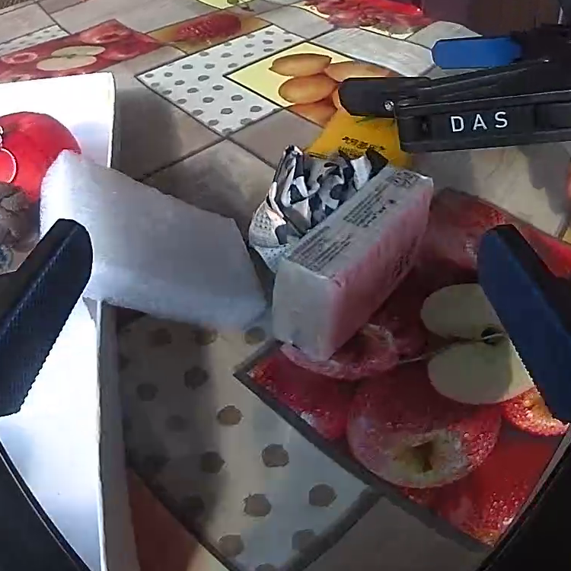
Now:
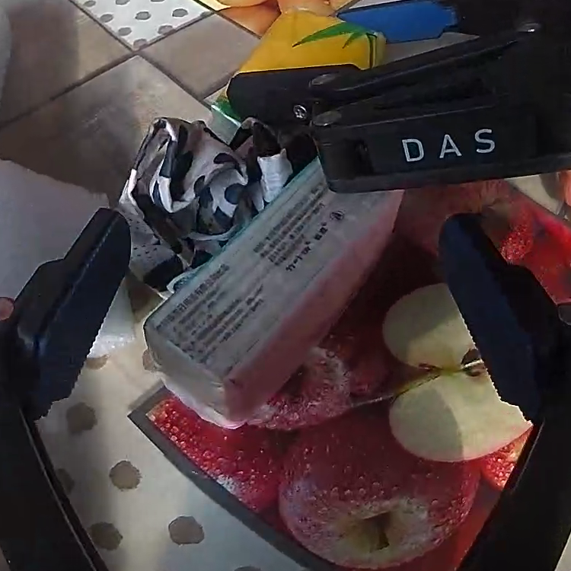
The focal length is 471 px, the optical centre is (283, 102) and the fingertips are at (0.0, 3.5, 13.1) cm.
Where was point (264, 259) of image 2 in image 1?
[349, 223]
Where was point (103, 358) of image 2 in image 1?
[215, 336]
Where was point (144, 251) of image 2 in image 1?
[267, 251]
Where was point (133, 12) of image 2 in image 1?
[218, 108]
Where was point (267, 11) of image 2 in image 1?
[325, 107]
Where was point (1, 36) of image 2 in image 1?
[118, 120]
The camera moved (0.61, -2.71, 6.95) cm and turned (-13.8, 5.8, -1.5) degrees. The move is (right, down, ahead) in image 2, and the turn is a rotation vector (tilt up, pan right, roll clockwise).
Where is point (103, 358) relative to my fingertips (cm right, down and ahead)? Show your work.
In image 1: (215, 336)
Lens distortion: too large to triangulate
Depth ≈ 12.1 cm
Right of the camera ≈ -5.5 cm
Down from the camera ≈ 7.8 cm
Offset = (right, down, depth) - fingertips = (-5.5, 7.8, 12.1) - (0.0, 3.5, 13.1) = (-5.5, 4.3, -1.0) cm
Is that point where the fingertips would close? no
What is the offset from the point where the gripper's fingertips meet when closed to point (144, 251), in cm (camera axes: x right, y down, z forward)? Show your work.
In image 1: (267, 251)
Lens distortion: significant, but it mostly cancels in the depth
With the camera's turn undone = (267, 251) rotated by (13.8, -5.8, 1.5) degrees = (218, 133)
Shift in y = 133 - 251 = -118 px
Pixels from centre = 133 - 102 = 31 px
Depth = (focal length * move down - pixels from centre * move ahead) / shift = (471 * (-2.71) - 31 * 6.95) / (-118) = (-1276.41 - 215.45) / (-118) = -1491.86 / (-118) = 12.6 cm
Right of the camera ≈ -4.0 cm
Down from the camera ≈ 4.3 cm
Offset = (right, down, depth) - fingertips = (-4.0, 4.3, 12.6) - (0.0, 3.5, 13.1) = (-4.0, 0.8, -0.5) cm
Is that point where the fingertips would close? maybe
